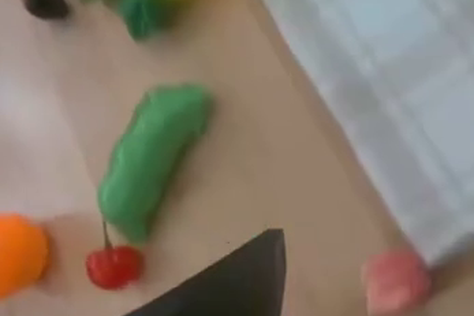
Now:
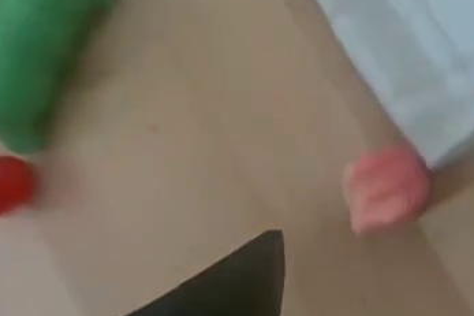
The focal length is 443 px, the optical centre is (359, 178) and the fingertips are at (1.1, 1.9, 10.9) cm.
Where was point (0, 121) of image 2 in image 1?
[122, 220]
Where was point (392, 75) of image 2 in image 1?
[399, 191]
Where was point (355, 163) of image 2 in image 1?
[369, 261]
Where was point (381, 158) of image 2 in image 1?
[389, 257]
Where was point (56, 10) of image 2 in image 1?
[164, 145]
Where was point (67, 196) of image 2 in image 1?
[163, 276]
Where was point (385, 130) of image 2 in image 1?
[395, 236]
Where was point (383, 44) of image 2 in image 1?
[392, 168]
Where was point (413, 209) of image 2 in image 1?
[416, 298]
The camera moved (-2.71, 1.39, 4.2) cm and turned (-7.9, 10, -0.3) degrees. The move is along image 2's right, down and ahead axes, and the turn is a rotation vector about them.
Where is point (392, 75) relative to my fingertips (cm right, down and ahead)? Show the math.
Match in image 1: (399, 191)
Lens distortion: small
Corrected for the turn = (399, 191) rotated by (7.9, -10, 0.3) degrees = (321, 130)
Parallax in x = 321 − 392 = -71 px
Pixels from centre = 321 − 359 = -38 px
Depth = (focal length × move right − pixels from centre × move ahead) / parallax = (443 × (-2.71) − (-38) × 4.2) / (-71) = (-1200.53 − (-159.6)) / (-71) = -1040.93 / (-71) = 14.7 cm
Right of the camera = (x − centre x) × depth / focal length = (392 − 359) × 14.7 / 443 = 1.1 cm
Down from the camera = (y − centre y) × depth / focal length = (75 − 178) × 14.7 / 443 = -3.4 cm
From the fingertips = (right, down, depth) − fingertips = (1.1, -3.4, 14.7) − (1.1, 1.9, 10.9) = (0.0, -5.3, 3.8) cm
Would closing now pinch that exact spot? no
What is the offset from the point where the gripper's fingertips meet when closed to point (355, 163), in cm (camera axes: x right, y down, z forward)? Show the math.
Match in image 1: (369, 261)
Lens distortion: small
Corrected for the turn = (369, 261) rotated by (7.9, -10, 0.3) degrees = (291, 199)
Parallax in x = 291 − 355 = -64 px
Pixels from centre = 291 − 359 = -68 px
Depth = (focal length × move right − pixels from centre × move ahead) / parallax = (443 × (-2.71) − (-68) × 4.2) / (-64) = (-1200.53 − (-285.6)) / (-64) = -914.93 / (-64) = 14.3 cm
Right of the camera = (x − centre x) × depth / focal length = (355 − 359) × 14.3 / 443 = -0.1 cm
Down from the camera = (y − centre y) × depth / focal length = (163 − 178) × 14.3 / 443 = -0.5 cm
From the fingertips = (right, down, depth) − fingertips = (-0.1, -0.5, 14.3) − (1.1, 1.9, 10.9) = (-1.2, -2.4, 3.4) cm
Would closing now pinch that exact spot? no
